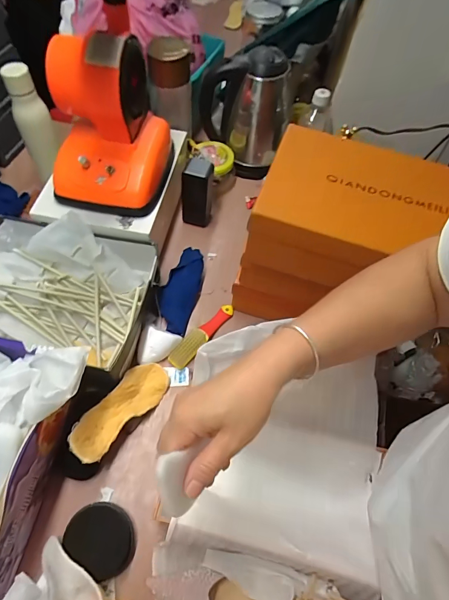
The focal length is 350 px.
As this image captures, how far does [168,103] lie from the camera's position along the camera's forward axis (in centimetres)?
76.6

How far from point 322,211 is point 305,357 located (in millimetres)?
254

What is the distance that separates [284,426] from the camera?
497 millimetres

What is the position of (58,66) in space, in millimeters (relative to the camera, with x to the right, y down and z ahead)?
(-249, -340, 542)

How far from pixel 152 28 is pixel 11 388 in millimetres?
797

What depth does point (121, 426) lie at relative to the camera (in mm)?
503

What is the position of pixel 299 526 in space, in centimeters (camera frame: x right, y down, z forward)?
(10.0, 30.7, 44.7)

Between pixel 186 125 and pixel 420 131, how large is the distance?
1.602 ft

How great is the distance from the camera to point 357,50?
31.75 inches

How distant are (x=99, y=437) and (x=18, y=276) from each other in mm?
336

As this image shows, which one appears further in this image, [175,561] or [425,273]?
[175,561]

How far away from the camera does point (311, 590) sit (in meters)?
0.40

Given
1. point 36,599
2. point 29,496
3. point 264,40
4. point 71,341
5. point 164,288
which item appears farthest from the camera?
point 264,40

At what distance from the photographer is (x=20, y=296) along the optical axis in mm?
589

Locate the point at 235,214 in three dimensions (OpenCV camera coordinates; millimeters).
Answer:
(21, -186, 819)

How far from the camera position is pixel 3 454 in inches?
15.29

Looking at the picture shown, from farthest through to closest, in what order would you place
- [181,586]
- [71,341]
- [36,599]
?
[71,341] → [181,586] → [36,599]

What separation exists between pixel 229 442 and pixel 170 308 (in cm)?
39.2

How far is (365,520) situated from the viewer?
1.573ft

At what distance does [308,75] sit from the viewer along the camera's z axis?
37.03 inches

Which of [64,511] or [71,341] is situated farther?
[71,341]

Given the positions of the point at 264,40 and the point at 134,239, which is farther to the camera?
the point at 264,40

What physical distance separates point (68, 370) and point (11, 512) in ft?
0.59
